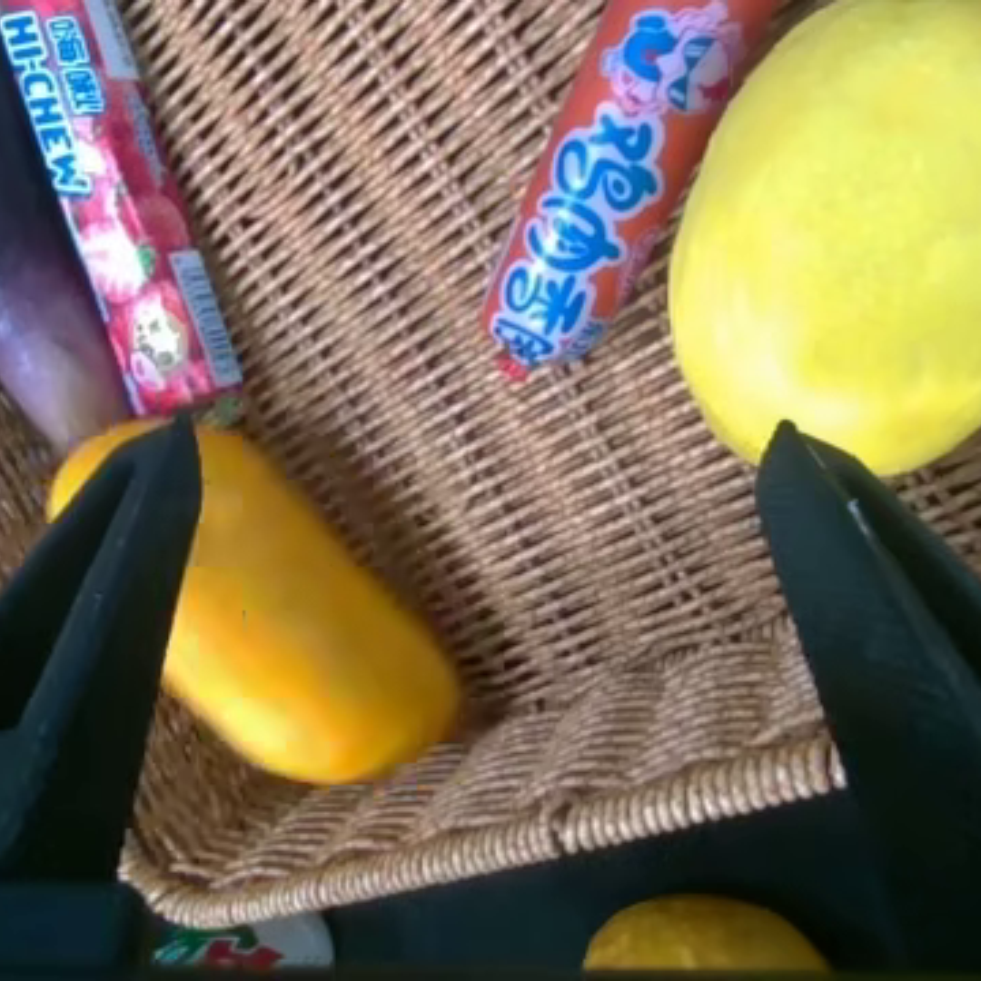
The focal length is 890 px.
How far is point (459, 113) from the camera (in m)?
0.207
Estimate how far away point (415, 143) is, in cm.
21.5
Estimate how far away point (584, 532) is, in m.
0.223
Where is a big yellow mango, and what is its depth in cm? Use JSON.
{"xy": [312, 671], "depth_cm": 22.6}
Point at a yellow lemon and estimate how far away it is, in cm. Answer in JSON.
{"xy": [916, 213], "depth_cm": 11.9}
